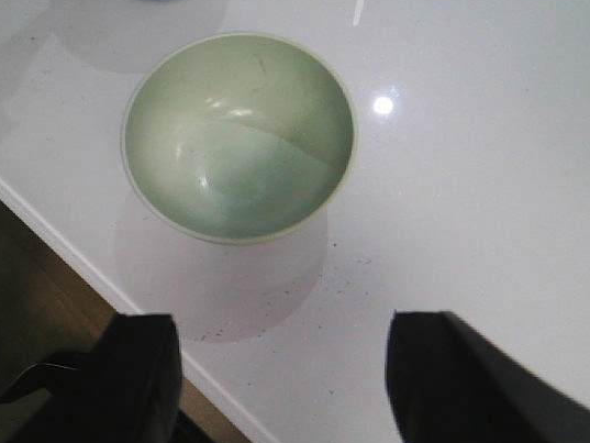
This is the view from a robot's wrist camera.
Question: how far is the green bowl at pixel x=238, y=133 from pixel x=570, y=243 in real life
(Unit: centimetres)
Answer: Roughly 22.0 centimetres.

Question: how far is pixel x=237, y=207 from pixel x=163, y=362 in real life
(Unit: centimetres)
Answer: Roughly 24.2 centimetres.

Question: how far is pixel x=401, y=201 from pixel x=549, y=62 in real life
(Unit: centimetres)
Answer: Roughly 15.4 centimetres.

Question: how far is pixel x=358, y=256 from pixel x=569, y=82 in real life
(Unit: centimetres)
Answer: Roughly 19.7 centimetres.

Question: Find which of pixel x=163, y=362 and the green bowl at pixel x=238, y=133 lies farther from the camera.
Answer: The green bowl at pixel x=238, y=133.

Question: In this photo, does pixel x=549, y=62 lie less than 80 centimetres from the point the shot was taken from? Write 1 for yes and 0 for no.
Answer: 1

